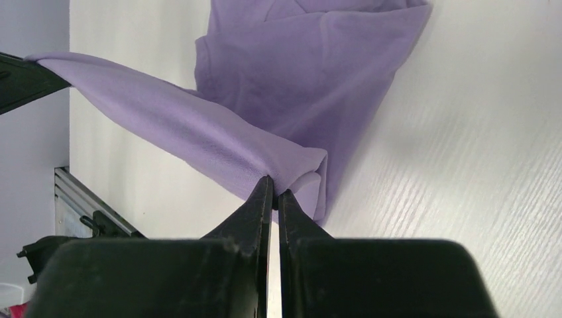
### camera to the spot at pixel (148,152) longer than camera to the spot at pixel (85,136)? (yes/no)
No.

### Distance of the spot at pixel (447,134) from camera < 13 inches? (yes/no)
Yes.

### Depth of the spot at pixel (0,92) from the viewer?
8.5 inches.

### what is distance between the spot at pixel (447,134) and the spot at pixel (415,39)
3.4 inches.

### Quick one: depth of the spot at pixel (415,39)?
9.5 inches.

